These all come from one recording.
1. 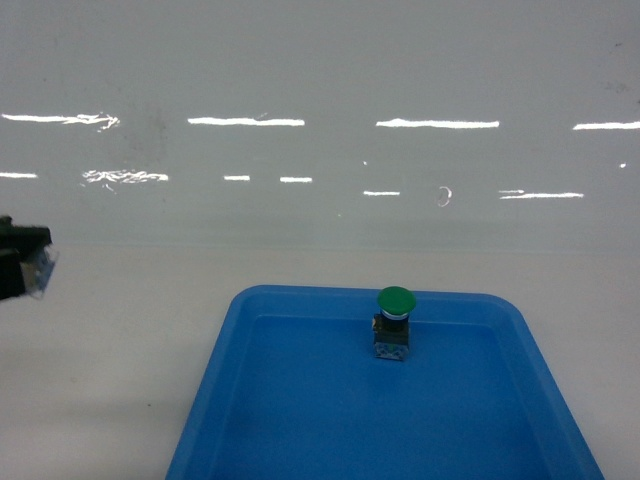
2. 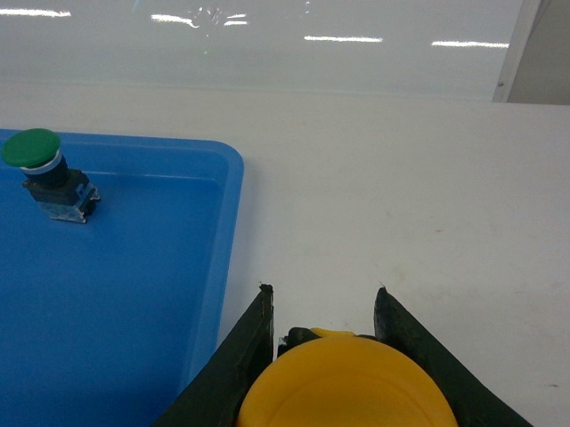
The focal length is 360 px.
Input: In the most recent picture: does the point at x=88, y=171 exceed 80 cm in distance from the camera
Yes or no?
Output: No
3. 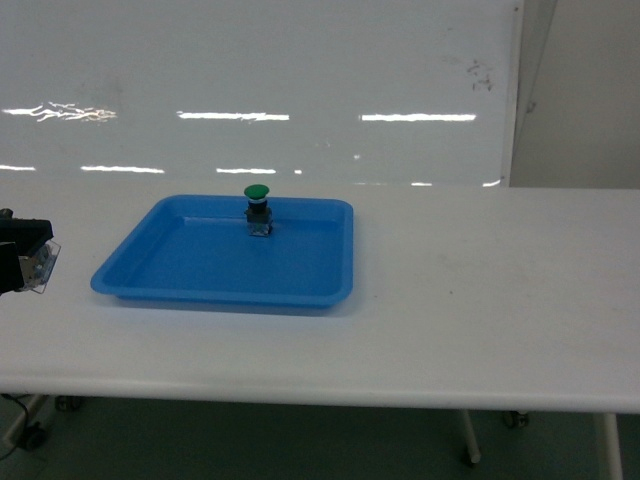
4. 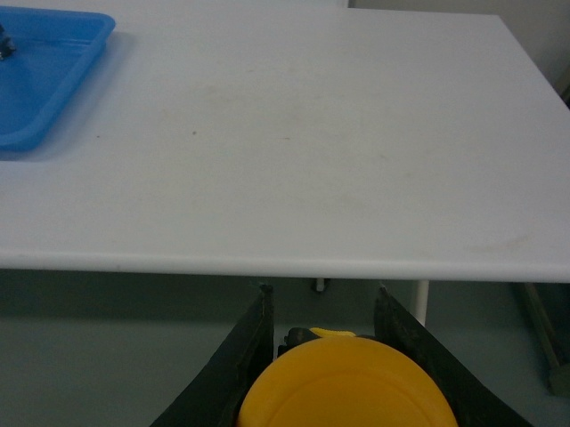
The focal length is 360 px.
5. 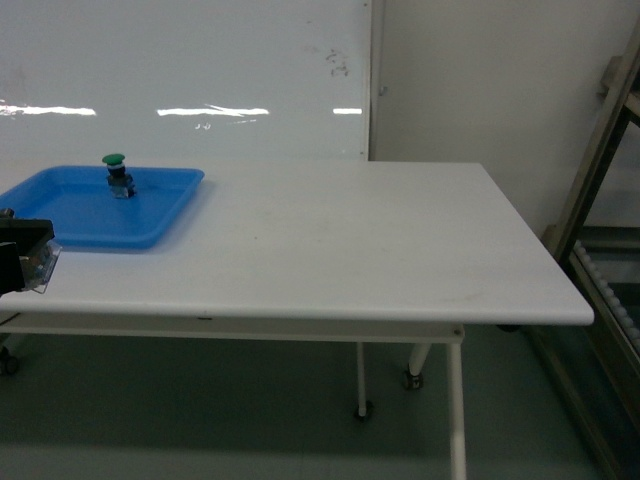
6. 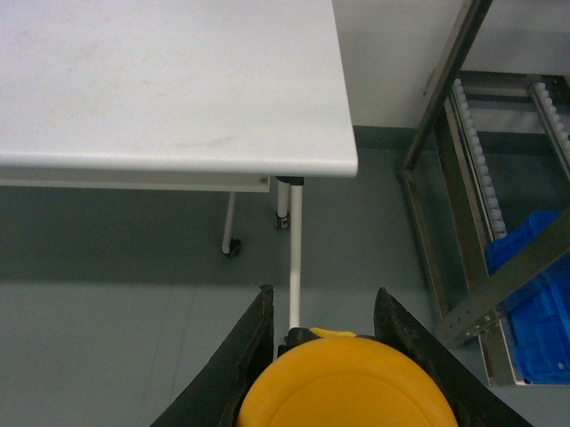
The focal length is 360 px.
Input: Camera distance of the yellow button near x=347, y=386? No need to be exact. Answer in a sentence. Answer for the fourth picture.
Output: It's about 6 cm away.
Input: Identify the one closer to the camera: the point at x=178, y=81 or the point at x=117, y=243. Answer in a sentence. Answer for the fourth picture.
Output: The point at x=117, y=243 is closer.
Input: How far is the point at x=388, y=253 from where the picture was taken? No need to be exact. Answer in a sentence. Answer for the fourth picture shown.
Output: I'd say 31 cm.
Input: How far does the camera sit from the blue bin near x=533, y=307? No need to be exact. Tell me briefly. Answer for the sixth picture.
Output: About 70 cm.
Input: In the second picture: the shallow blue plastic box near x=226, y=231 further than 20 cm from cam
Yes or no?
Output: Yes
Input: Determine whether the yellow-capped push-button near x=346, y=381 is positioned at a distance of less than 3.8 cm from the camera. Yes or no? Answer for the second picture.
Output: No
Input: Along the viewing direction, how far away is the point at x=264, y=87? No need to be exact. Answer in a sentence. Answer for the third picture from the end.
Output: It's roughly 44 cm from the lens.
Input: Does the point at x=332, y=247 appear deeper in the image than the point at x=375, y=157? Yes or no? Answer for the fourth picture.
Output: No
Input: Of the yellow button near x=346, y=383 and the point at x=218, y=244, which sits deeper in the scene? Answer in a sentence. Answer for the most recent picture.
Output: That's the point at x=218, y=244.
